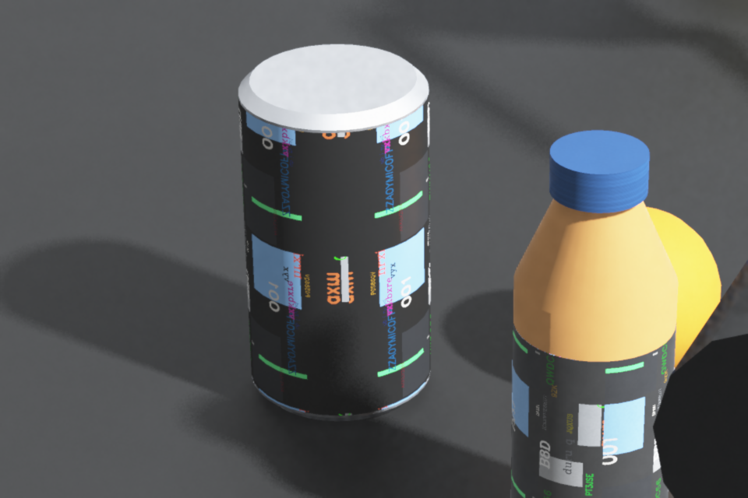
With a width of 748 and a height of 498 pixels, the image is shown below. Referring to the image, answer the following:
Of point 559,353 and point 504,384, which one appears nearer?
point 559,353

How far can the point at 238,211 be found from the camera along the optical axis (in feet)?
3.357

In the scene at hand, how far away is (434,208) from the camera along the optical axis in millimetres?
1022

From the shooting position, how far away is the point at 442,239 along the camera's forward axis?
0.999 metres

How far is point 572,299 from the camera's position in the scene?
0.740m

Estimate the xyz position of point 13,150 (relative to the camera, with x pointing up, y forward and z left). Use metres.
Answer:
(0.043, 1.077, 0.158)

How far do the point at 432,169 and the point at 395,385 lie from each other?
0.198 meters

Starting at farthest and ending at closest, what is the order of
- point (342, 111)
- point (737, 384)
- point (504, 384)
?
point (504, 384), point (342, 111), point (737, 384)

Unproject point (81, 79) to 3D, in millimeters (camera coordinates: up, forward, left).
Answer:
(79, 1142, 136)

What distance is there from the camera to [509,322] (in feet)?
3.080

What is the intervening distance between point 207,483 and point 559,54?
0.385 metres

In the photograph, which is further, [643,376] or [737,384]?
[643,376]

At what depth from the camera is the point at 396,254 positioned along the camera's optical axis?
85.0 centimetres

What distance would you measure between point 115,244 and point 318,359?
16.6cm

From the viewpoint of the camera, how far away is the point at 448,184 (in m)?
1.042

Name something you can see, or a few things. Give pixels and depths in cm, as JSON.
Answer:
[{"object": "bottle", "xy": [592, 329], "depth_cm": 74.1}]

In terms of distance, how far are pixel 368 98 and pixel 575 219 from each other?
4.71 inches

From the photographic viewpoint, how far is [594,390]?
29.57 inches
